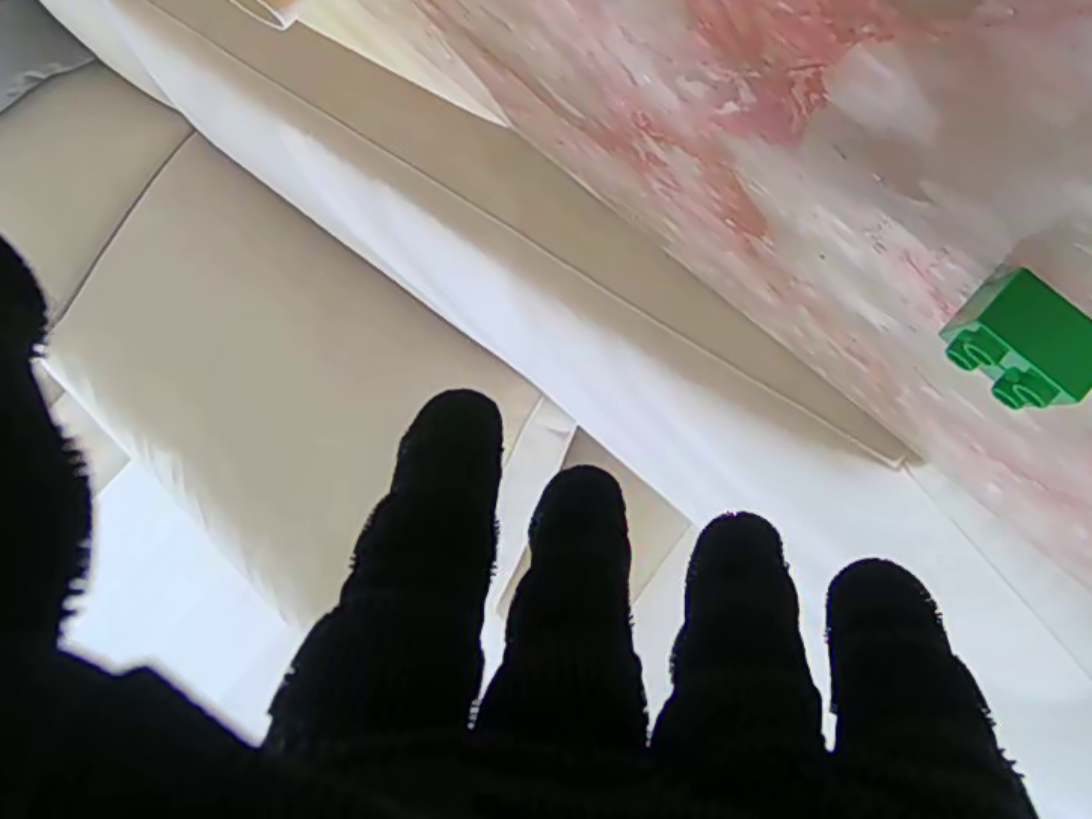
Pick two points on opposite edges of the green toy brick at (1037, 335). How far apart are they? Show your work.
True size ~ 3.3 cm
Opposite edges: (992, 389), (1067, 300)
Apparent size = sqrt((1067 - 992)**2 + (389 - 300)**2) = 116 px
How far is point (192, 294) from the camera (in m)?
0.608
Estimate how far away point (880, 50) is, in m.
0.185
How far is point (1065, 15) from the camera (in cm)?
13.8
